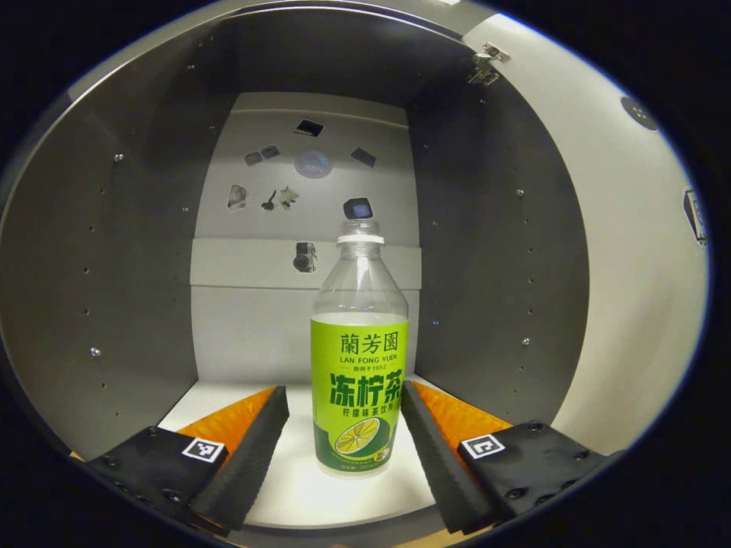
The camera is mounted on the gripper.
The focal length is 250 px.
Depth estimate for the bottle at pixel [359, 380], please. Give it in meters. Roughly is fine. 0.11 meters.
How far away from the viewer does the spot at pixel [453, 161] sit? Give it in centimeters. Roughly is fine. 31 centimeters.
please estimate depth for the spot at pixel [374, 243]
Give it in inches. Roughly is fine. 6 inches.
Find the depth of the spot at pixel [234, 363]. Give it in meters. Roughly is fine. 0.30 meters.
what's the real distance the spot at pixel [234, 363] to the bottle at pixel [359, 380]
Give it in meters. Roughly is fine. 0.28 meters.
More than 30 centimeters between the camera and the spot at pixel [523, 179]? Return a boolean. False
